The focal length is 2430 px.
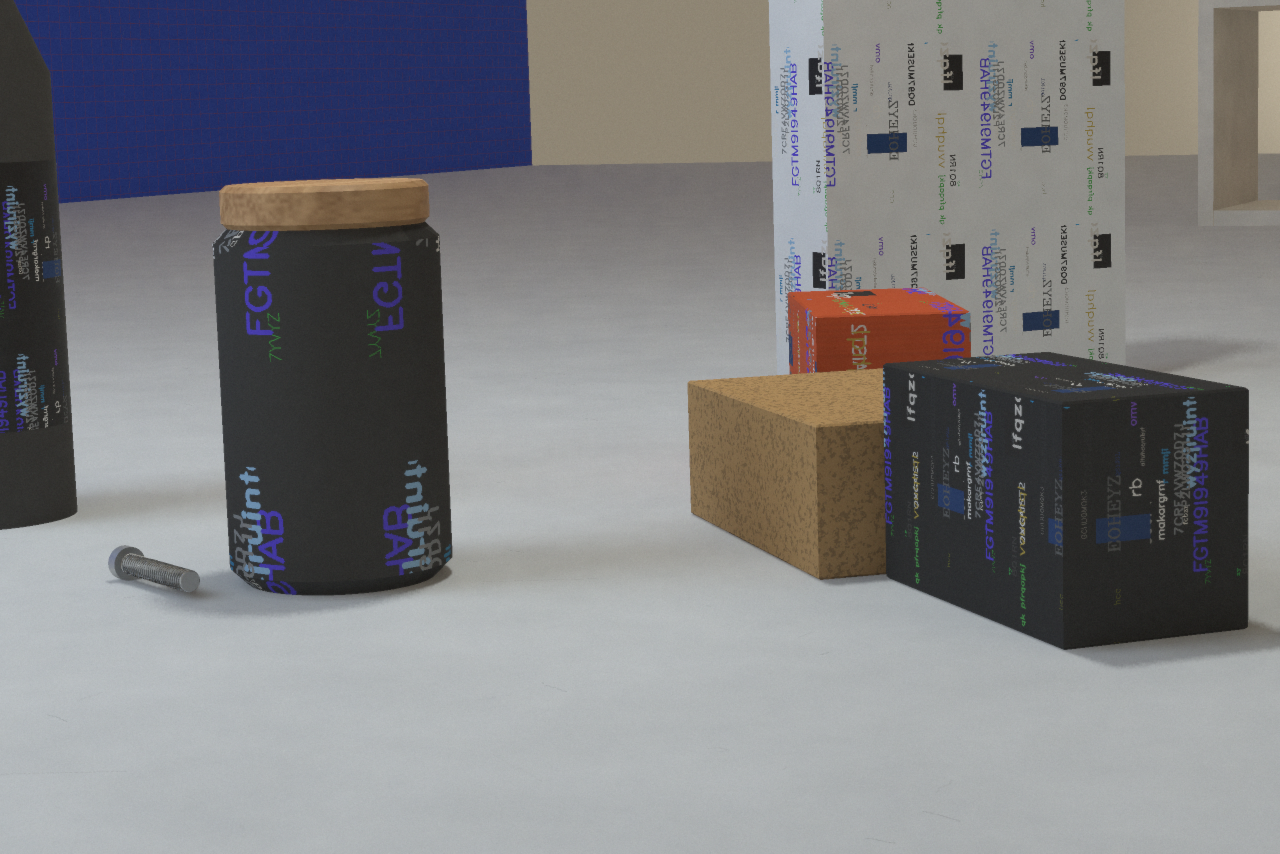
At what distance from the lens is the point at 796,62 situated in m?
1.275

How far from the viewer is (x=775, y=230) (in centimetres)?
130.8

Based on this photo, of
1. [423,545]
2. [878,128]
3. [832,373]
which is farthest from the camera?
[878,128]

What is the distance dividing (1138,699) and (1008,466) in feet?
0.354

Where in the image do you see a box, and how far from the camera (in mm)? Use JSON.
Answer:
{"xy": [1069, 495], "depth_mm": 726}

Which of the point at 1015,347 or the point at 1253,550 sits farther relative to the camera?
the point at 1015,347

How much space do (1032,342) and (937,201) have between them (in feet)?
0.334

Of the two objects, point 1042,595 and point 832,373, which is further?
point 832,373

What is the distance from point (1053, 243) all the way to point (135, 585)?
2.086ft

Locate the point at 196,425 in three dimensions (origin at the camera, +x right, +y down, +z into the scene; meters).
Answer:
(-0.239, -0.001, 1.312)

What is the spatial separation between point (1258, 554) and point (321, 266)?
1.139 ft

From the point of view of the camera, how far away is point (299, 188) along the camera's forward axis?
0.827 metres

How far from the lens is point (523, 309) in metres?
1.972

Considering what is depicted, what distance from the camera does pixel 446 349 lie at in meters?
1.673

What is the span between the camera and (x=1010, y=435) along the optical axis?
0.754 m

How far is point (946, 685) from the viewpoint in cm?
69.4

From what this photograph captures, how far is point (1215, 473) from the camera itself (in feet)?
2.435

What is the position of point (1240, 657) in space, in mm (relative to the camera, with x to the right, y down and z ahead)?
(177, 68, 717)
